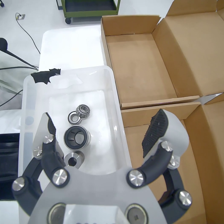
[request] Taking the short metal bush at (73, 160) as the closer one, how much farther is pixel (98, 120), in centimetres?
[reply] 7.5
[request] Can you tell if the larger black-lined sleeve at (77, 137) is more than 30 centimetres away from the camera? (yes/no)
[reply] no
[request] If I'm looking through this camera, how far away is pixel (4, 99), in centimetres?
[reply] 82.9
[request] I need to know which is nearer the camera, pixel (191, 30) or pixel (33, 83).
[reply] pixel (33, 83)
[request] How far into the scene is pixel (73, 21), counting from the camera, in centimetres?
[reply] 114.5
